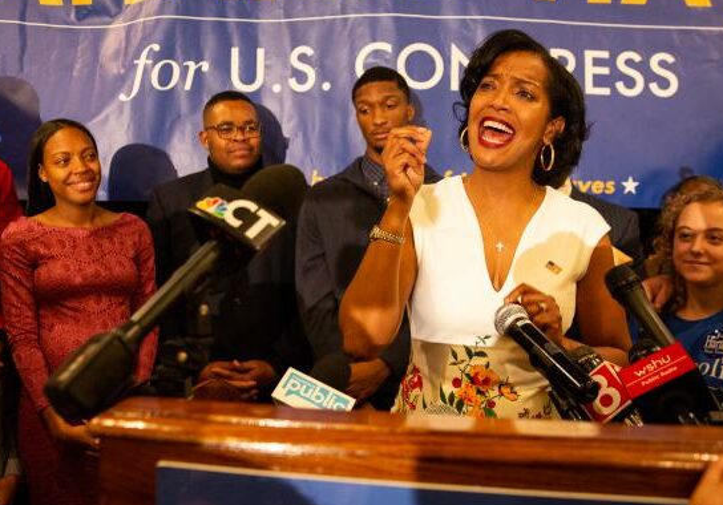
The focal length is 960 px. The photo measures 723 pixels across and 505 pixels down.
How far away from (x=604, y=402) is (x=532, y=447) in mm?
579

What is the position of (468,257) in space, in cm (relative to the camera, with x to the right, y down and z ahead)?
(25, 1, 223)

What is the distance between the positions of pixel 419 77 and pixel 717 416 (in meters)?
2.58

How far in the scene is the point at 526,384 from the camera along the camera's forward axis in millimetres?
2160

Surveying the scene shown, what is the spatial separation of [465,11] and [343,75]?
542 millimetres

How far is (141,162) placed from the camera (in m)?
3.90

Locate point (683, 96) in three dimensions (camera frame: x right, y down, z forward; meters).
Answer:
(1.24, -0.60, 3.73)

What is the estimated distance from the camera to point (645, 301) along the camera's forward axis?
1700 millimetres

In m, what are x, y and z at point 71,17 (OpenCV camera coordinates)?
(-1.19, -0.96, 3.90)

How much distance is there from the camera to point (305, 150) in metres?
3.89

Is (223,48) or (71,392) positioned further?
(223,48)

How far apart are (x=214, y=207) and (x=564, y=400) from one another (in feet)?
2.30

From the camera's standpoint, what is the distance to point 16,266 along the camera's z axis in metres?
3.21

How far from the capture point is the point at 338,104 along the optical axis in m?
3.86

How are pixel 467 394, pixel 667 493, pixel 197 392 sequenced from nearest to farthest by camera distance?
1. pixel 667 493
2. pixel 467 394
3. pixel 197 392

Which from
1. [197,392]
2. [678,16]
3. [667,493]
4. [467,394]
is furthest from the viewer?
[678,16]

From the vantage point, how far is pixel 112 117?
3.90 metres

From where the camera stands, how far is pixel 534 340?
1.65m

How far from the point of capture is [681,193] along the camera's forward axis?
3483 millimetres

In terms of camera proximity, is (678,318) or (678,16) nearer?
(678,318)

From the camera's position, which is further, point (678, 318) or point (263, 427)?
point (678, 318)

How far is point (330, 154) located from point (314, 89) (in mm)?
268

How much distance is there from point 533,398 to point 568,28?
205 cm
